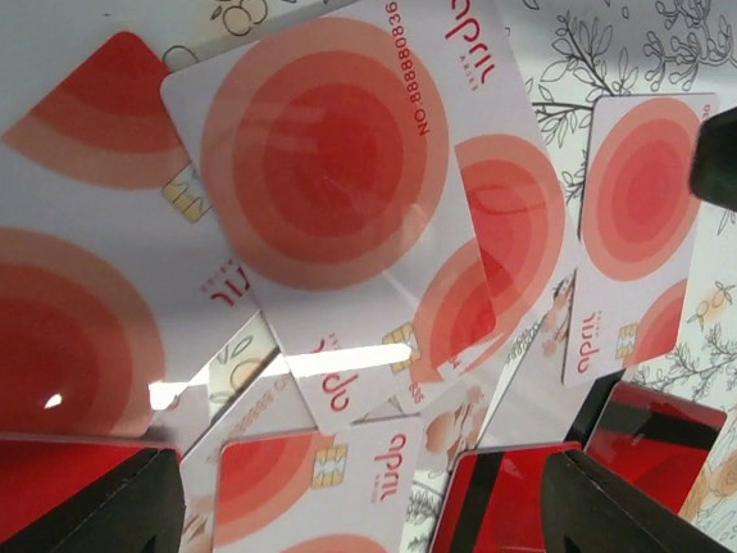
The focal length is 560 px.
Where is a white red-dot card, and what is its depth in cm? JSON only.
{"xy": [640, 205], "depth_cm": 16.3}
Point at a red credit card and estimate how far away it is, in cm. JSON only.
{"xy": [655, 430], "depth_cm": 20.3}
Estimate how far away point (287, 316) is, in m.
0.119
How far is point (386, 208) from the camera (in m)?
0.122
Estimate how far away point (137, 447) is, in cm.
11.0
